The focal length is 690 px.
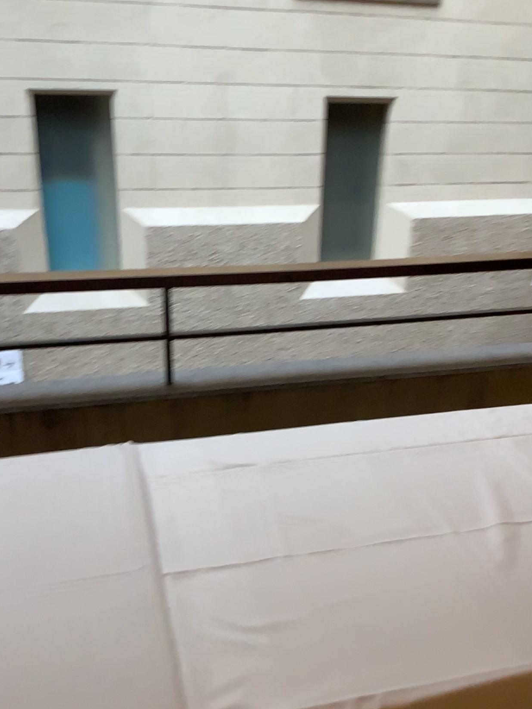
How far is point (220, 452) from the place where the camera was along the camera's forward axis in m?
1.60

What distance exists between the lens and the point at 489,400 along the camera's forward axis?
108 inches

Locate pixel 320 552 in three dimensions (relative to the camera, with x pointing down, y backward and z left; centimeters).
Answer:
(36, -127, -10)

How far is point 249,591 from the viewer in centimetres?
117

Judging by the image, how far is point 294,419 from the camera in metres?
2.65

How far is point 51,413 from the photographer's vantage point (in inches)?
96.7

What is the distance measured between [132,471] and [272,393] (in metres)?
1.26

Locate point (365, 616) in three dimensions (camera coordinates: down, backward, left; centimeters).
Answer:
(42, -112, -16)

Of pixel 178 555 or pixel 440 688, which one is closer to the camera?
pixel 440 688

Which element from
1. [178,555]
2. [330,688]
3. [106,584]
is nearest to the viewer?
[330,688]

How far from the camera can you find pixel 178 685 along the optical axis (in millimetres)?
982

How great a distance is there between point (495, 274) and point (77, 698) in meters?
2.37

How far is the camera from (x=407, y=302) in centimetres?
280

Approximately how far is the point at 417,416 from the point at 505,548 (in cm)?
55

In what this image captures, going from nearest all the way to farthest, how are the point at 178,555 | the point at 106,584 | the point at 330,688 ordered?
the point at 330,688
the point at 106,584
the point at 178,555

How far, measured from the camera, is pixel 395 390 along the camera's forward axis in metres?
2.78

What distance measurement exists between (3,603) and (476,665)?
2.45ft

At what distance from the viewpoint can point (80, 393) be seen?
2486mm

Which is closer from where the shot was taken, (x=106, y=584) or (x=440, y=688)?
(x=440, y=688)

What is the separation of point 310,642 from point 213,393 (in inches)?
63.3

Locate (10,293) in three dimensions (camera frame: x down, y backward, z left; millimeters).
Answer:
(-212, -2385, 888)

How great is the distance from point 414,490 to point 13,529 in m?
0.81
